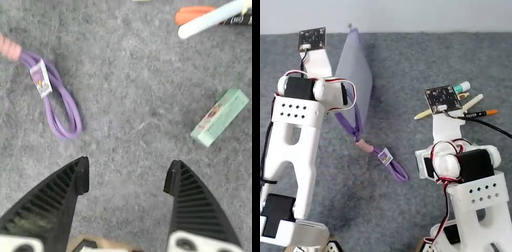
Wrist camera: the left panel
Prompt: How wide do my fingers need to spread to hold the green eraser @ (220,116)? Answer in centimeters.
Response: Just about 2.1 centimeters.

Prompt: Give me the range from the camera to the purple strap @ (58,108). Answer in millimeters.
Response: Depth: 244 millimeters.

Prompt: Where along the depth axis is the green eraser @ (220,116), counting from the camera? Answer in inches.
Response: Around 8.8 inches.

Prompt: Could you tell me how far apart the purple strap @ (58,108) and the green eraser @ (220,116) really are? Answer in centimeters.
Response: 15.9 centimeters or so.

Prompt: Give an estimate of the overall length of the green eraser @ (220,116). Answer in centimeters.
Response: It measures roughly 6.1 centimeters.

